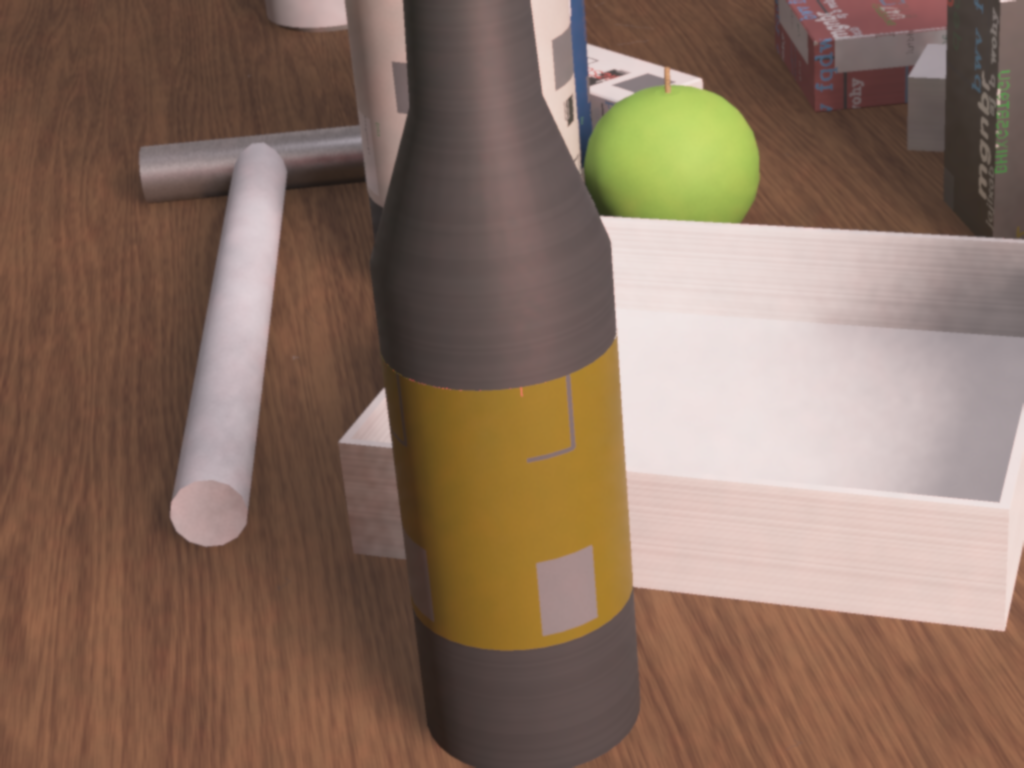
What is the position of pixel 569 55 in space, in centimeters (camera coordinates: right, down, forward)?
(2.3, -12.9, 76.7)

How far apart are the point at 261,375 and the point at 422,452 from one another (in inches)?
9.51

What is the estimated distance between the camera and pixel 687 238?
2.431ft

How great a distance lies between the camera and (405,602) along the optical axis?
59.5 cm

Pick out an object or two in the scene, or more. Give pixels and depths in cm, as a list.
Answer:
- hammer (237, 301): 74.6 cm

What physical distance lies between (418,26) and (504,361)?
8.1 centimetres

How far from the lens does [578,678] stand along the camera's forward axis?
19.94 inches

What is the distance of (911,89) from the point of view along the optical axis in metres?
0.887

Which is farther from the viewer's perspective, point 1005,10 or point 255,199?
point 255,199

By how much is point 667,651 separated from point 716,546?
3.6 cm

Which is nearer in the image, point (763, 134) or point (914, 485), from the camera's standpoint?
point (914, 485)

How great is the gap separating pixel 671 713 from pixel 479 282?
150 mm

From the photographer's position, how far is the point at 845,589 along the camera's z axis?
0.568 metres

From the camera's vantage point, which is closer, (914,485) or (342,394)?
(914,485)

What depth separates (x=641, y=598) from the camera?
1.925ft

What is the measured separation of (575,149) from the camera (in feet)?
2.571

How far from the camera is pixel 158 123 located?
1.024 m

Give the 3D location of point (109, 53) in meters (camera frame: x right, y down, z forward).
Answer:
(-0.237, -0.195, 1.147)
